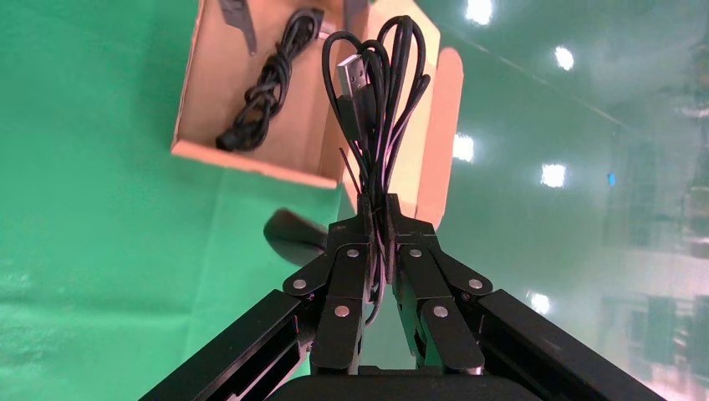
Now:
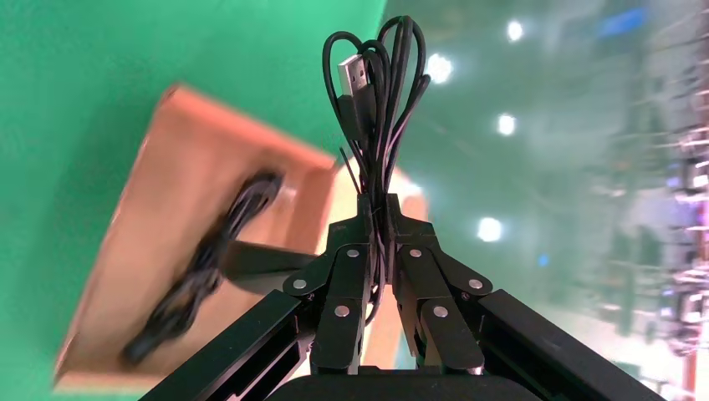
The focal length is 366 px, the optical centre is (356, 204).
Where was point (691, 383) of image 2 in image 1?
out of view
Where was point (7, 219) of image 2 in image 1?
[132, 47]
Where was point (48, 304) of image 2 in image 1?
[167, 114]
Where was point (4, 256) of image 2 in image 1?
[134, 74]
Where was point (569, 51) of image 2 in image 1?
out of view
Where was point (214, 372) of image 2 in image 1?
on the gripper
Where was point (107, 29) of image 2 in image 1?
out of view
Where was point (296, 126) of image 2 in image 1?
out of view
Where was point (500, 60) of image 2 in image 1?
out of view
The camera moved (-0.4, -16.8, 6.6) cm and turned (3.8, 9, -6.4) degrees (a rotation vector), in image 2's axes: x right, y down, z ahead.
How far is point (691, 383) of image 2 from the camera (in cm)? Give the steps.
Same point in image 1: out of view, so can't triangulate
Estimated depth ≈ 299.1 cm
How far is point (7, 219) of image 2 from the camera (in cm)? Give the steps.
Same point in image 1: (132, 47)
Lens distortion: small
With the camera's turn undone = (132, 47) rotated by (-3.8, -9, 6.4) degrees = (73, 30)
Disparity in y = 30 − 219 = -189 px
Pixels from centre = 30 − 204 = -174 px
Depth = (focal length × move down − pixels from centre × move ahead) ÷ disparity = (366 × (-16.8) − (-174) × 6.6) ÷ (-189) = (-6148.8 − (-1148.4)) ÷ (-189) = -5000.4 ÷ (-189) = 26.5 cm
